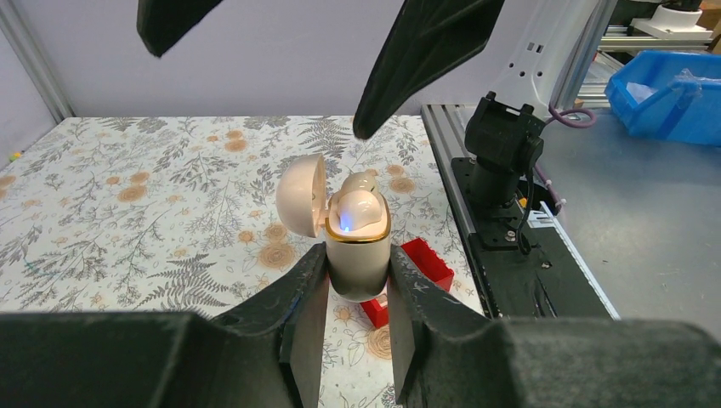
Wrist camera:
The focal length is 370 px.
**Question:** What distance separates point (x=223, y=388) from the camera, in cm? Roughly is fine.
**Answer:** 5 centimeters

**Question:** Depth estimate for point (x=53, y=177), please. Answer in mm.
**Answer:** 568 millimeters

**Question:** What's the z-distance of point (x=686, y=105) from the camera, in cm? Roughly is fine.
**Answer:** 62 centimeters

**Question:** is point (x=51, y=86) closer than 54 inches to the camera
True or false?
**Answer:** True

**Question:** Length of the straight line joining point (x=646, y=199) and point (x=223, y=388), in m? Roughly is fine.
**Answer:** 0.66 meters

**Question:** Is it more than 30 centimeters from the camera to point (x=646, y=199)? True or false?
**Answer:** True

